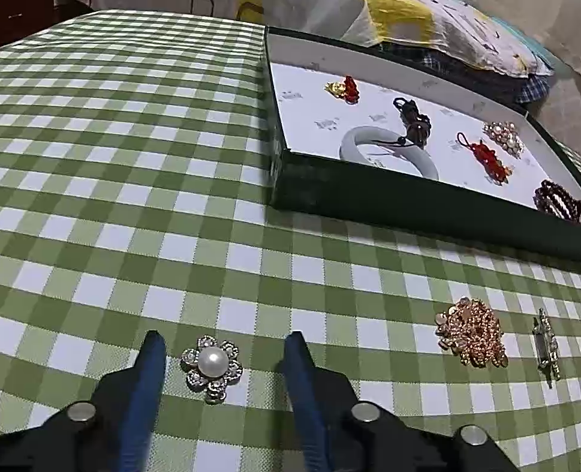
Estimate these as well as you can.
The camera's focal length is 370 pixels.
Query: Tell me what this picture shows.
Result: Small pieces of jewelry and trinkets lie on a checkered tablecloth and in a shallow white-lined box, with gripper fingers at the bottom edge.
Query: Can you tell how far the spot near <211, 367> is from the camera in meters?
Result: 0.117 metres
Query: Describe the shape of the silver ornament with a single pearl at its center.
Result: It is shaped like a small flower, with rounded petals around the center.
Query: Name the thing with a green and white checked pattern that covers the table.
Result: A tablecloth
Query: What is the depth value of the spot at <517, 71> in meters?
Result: 1.040 metres
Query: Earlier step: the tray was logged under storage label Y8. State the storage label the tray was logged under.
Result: Y8
